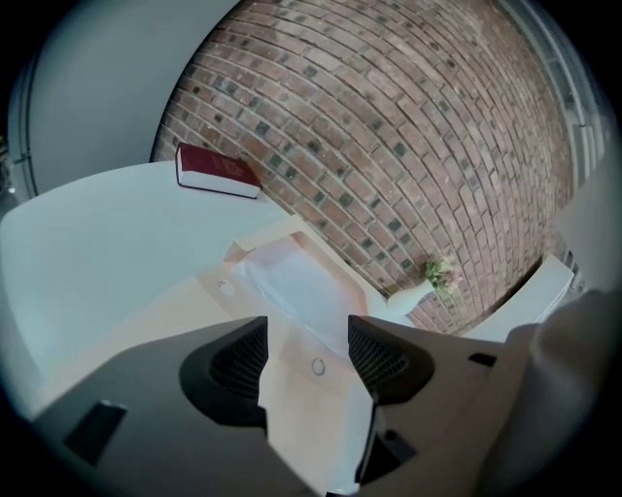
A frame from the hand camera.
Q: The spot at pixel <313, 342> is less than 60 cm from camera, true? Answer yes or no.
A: yes
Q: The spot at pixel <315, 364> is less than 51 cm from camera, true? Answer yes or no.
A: yes
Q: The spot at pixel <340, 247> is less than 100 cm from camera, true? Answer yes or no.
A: yes
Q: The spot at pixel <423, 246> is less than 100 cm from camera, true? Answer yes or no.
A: yes
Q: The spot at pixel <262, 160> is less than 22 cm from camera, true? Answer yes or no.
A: no
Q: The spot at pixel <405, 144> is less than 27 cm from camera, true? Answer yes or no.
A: no
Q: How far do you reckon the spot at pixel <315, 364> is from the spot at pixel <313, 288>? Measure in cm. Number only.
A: 16.7
